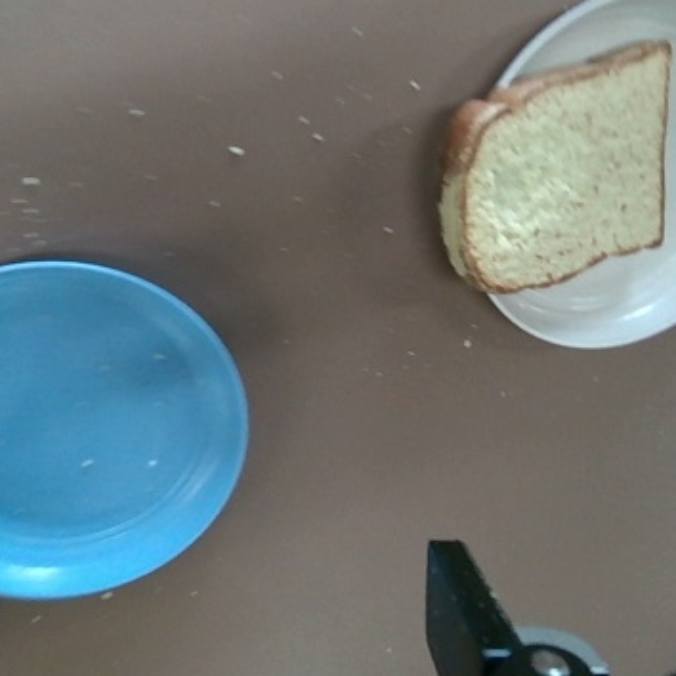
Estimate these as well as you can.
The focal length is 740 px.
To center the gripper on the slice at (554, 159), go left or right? Right
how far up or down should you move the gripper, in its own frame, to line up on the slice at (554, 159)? 10.3 centimeters up
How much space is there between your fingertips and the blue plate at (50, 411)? Approximately 25.1 centimeters
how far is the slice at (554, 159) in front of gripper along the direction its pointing Approximately 21.1 centimeters
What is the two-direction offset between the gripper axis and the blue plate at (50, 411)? 10.1 centimeters left, 2.9 centimeters down
